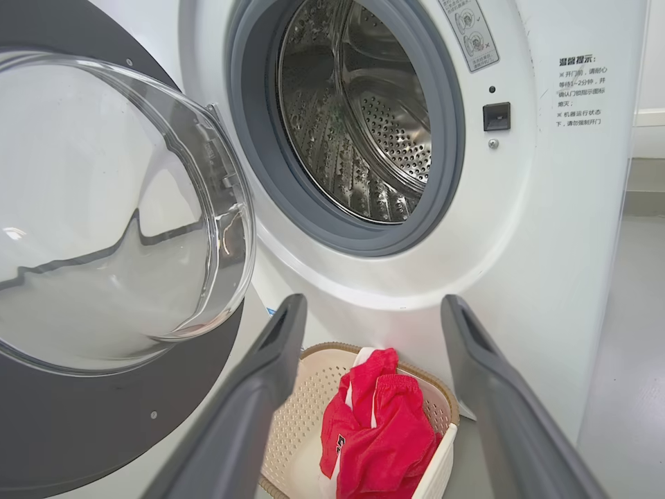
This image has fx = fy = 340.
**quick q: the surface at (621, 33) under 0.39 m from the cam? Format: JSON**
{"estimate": true}

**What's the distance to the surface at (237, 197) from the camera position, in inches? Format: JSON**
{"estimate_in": 15.7}

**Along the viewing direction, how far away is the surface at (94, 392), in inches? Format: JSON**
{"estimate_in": 11.8}

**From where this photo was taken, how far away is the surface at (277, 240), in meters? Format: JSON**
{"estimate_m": 0.602}

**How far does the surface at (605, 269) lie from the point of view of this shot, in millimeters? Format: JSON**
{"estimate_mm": 269}

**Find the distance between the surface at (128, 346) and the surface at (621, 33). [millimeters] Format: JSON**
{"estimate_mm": 452}

